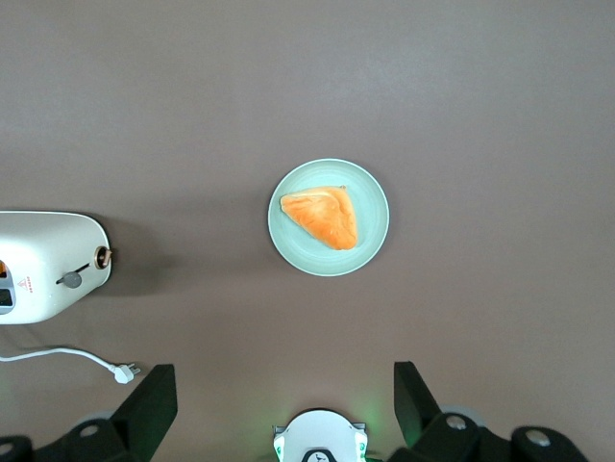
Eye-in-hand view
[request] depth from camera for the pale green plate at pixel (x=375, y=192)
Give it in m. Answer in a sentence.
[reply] The distance from the camera to the pale green plate at pixel (x=375, y=192) is 0.612 metres.
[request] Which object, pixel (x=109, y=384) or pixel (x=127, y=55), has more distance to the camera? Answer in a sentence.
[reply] Of the pair pixel (x=109, y=384) and pixel (x=127, y=55), the one farther out is pixel (x=109, y=384).
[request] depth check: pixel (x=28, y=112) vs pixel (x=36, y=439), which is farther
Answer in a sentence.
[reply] Ranking pixel (x=28, y=112) and pixel (x=36, y=439) by depth, the farther comes out as pixel (x=36, y=439).
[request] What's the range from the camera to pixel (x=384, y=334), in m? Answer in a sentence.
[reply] Relative to the camera, pixel (x=384, y=334) sits at a depth of 0.692 metres.
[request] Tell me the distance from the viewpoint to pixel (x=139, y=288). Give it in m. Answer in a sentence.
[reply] The camera is separated from pixel (x=139, y=288) by 0.673 metres.
